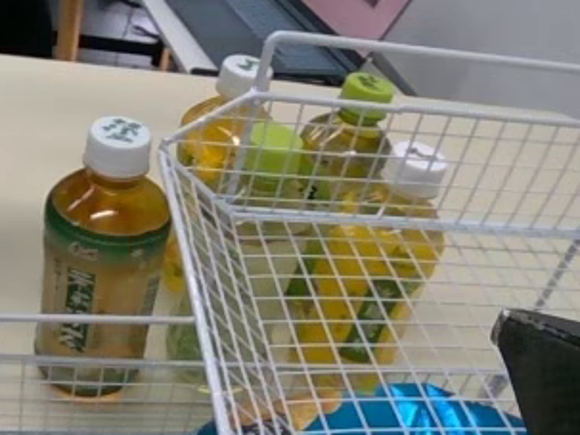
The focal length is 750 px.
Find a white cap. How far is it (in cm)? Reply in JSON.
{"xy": [119, 140], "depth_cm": 33.6}
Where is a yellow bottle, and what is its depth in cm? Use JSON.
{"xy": [366, 278], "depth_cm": 36.4}
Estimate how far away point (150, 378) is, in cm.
41.2
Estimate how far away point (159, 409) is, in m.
0.40
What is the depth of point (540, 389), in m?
0.09
